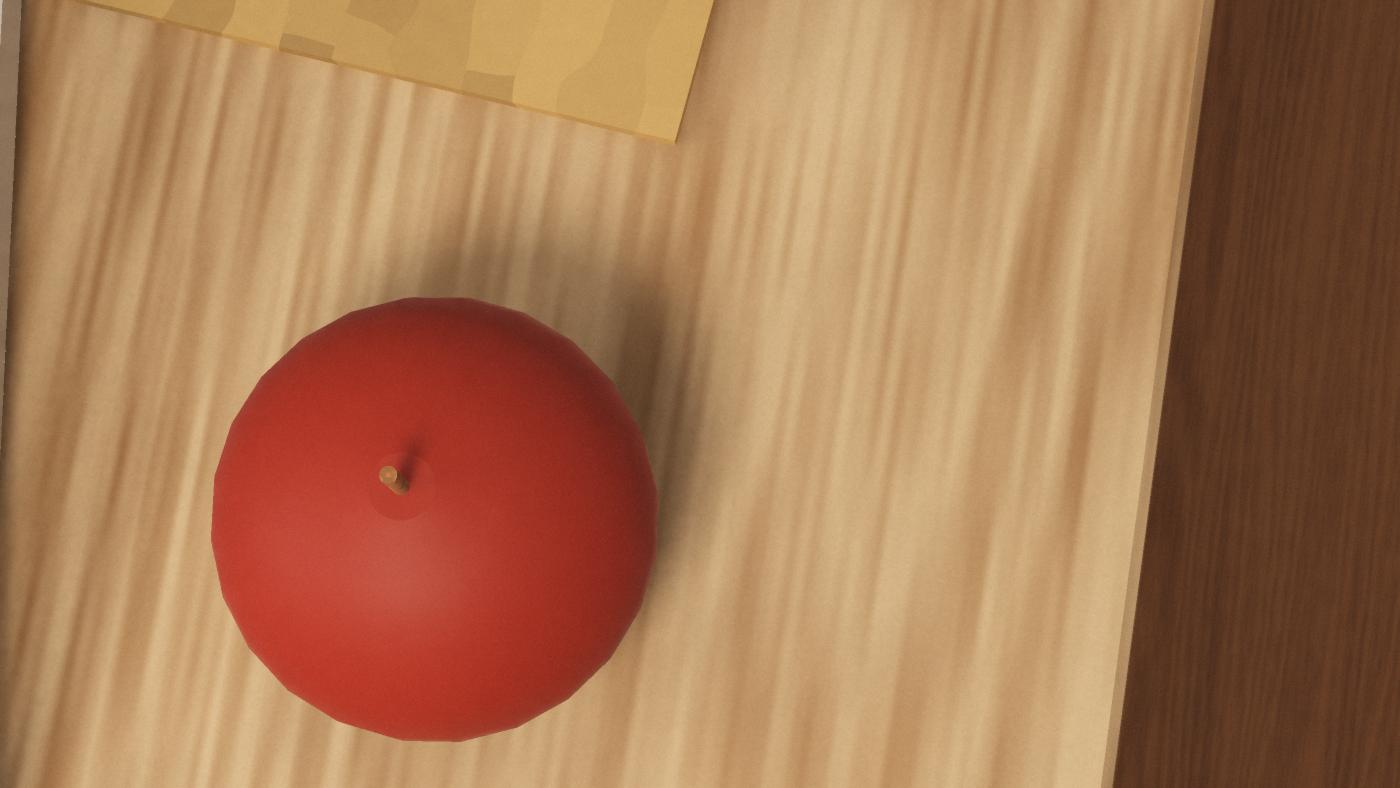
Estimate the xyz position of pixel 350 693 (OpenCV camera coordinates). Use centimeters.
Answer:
(-5.0, 4.3, 37.3)

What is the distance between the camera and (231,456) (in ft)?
1.242

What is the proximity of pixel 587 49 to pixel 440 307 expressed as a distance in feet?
0.238

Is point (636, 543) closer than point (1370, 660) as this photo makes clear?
Yes

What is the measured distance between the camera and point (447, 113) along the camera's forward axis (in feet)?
1.438

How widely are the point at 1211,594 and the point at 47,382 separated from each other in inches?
39.29

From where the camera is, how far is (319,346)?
14.91 inches

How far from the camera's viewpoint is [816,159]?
0.433m

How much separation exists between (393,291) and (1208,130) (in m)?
1.027

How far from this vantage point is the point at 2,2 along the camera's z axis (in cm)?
43.4

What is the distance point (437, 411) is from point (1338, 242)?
1.088 meters

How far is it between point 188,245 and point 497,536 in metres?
0.104

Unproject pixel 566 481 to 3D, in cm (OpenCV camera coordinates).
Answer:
(-1.9, 1.2, 36.9)

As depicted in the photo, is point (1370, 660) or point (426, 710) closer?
point (426, 710)

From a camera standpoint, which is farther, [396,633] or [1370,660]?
[1370,660]

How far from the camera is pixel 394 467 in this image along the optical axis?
0.363 meters

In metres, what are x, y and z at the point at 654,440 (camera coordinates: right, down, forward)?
(-0.007, 0.008, 0.425)

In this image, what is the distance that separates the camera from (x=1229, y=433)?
1367mm

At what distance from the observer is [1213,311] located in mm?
1380

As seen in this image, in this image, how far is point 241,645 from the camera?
1.388 ft

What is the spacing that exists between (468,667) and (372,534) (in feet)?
0.078
